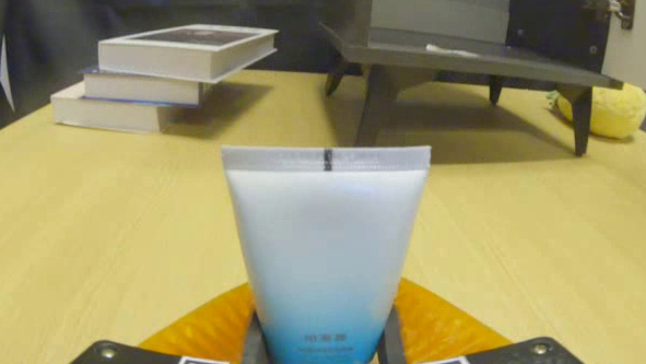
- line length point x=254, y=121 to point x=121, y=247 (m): 0.133
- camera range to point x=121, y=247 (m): 0.109
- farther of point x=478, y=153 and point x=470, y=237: point x=478, y=153
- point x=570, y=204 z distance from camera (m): 0.149
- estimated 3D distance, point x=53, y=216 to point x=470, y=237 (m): 0.168
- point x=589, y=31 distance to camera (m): 0.162
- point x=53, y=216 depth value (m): 0.111
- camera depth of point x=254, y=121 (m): 0.217
